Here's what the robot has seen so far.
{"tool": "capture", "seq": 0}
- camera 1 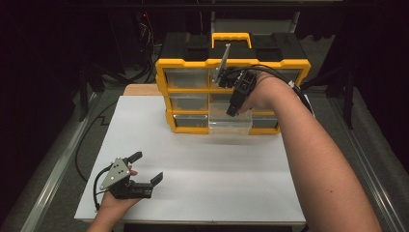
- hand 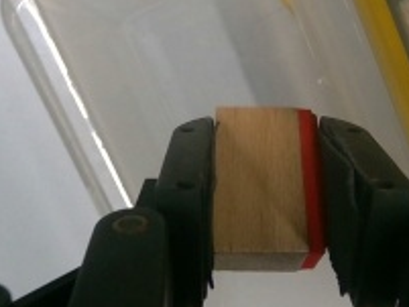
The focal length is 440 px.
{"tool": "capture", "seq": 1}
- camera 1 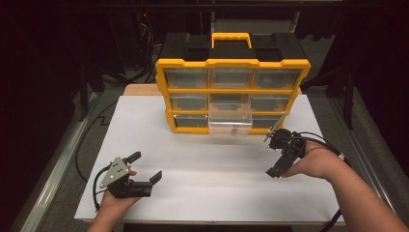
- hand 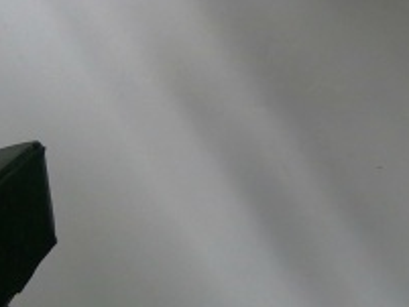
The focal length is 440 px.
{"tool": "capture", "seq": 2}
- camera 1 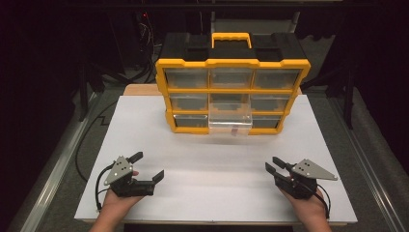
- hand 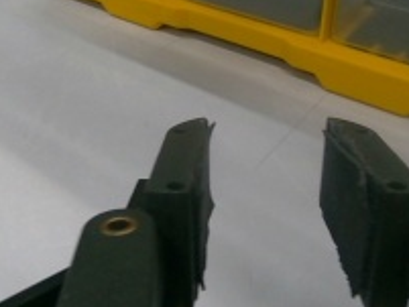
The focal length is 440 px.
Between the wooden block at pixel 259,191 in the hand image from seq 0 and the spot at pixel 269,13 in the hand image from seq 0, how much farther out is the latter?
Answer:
Roughly 210 mm
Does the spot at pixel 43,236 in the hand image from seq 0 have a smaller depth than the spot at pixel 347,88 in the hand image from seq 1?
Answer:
No
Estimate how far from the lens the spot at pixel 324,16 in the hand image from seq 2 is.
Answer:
Roughly 243 mm
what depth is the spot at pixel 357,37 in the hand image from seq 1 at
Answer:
Roughly 178 mm
